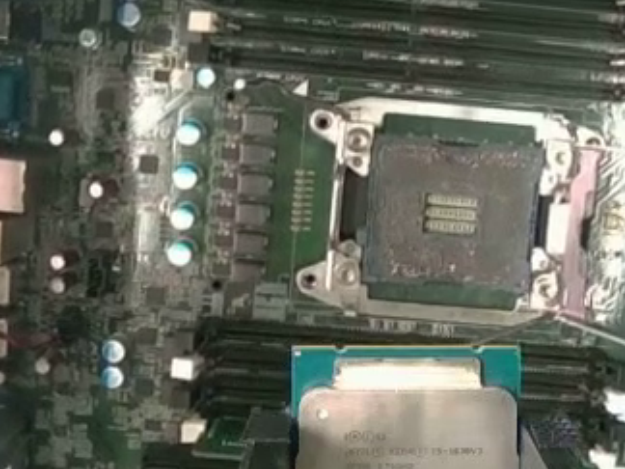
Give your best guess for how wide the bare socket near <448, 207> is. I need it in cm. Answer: 8.6 centimetres
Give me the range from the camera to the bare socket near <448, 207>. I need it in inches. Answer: 10.6 inches
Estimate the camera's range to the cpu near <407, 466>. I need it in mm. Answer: 145 millimetres
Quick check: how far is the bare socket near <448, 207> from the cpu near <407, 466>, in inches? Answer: 5.2 inches
